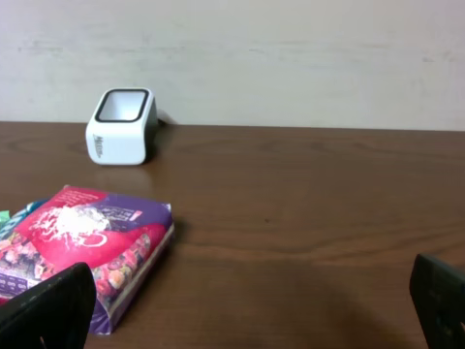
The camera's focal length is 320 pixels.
Q: Is the robot hand farther right than the pink-purple package? Yes or no?
A: Yes.
Q: From the camera's viewpoint, is the gripper to the left of the small white box-shaped barcode scanner? Yes or no?
A: No.
Q: Imagine the robot picked up the small white box-shaped barcode scanner and placed it at the pink-purple package. Would it have moved the object closer to the camera or farther from the camera?
A: closer
Q: To get the pink-purple package onto the small white box-shaped barcode scanner, is the required image direction down or up?
A: up
